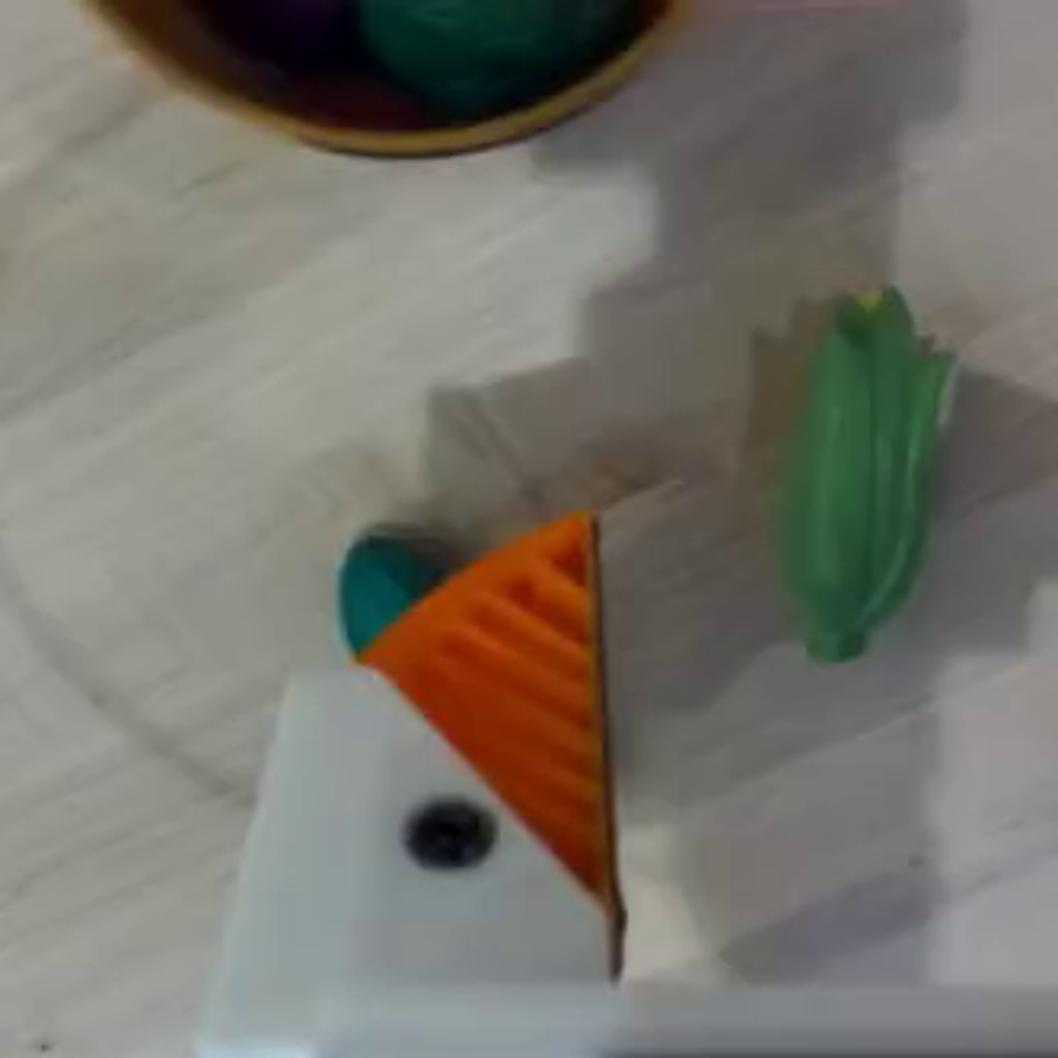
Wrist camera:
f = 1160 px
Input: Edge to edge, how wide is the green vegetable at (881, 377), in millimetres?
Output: About 36 millimetres.
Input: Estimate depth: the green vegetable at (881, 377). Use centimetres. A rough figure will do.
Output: About 29 centimetres.
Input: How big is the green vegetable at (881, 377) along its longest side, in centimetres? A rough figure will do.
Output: About 10 centimetres.
